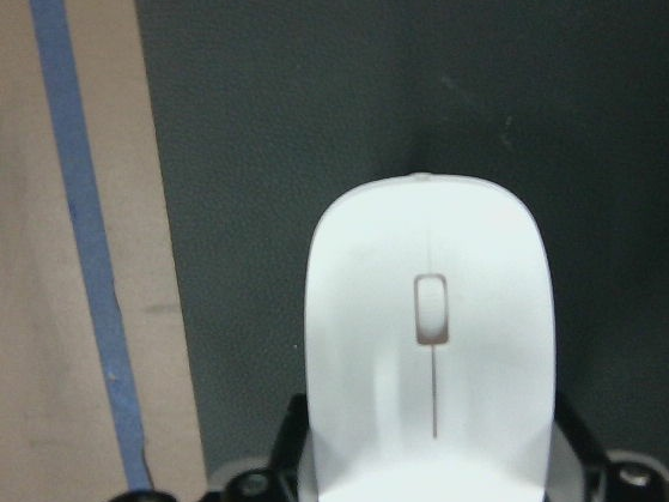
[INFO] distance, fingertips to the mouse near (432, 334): 4.6 cm
